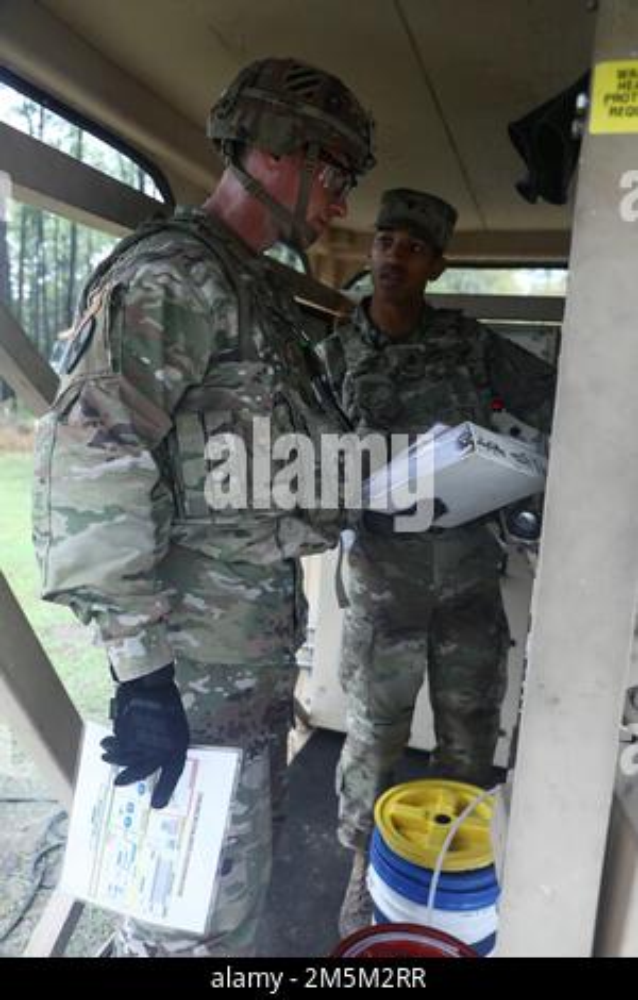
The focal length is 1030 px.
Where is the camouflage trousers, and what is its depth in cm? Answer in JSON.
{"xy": [254, 803], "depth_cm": 187.0}
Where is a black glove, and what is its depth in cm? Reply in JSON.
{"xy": [149, 732], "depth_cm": 166.3}
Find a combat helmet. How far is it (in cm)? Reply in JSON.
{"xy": [290, 128], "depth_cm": 182.6}
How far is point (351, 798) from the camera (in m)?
2.582
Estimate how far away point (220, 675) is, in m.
1.853
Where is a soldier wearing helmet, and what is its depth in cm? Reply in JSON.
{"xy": [156, 469], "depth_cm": 164.9}
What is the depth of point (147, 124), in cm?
234.5
